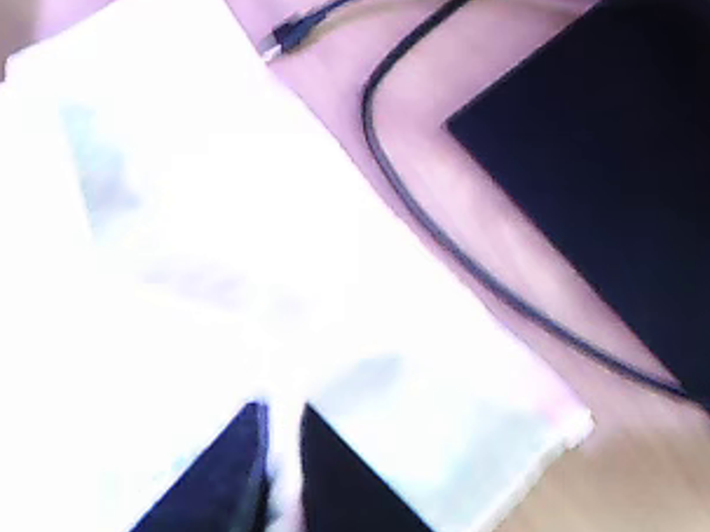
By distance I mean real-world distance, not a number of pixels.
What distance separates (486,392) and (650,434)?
5.8cm

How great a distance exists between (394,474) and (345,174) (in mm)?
109

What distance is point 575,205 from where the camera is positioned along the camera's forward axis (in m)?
0.393

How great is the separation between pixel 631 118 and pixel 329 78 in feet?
0.373

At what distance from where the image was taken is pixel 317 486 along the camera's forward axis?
0.107m

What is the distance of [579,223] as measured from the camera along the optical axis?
39.1 cm

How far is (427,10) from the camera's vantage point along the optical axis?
41.7 centimetres

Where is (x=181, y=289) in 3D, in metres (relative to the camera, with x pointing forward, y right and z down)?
(0.371, -0.061, 0.008)

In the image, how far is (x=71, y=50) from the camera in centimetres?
39.1

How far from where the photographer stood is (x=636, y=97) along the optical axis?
408 mm

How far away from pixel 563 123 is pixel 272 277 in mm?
124

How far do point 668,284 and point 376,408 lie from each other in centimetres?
11.4

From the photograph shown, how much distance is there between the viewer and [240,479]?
10.7cm

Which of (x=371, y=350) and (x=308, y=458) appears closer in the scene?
(x=308, y=458)

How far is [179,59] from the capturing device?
0.396m

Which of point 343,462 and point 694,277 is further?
point 694,277

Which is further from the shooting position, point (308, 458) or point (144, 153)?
point (144, 153)

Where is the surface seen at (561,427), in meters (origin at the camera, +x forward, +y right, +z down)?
(0.376, 0.070, 0.055)

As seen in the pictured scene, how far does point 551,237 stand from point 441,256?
0.040 metres

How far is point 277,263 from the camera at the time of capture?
14.88 inches

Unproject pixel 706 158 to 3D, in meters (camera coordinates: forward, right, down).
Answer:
(0.404, 0.129, -0.040)
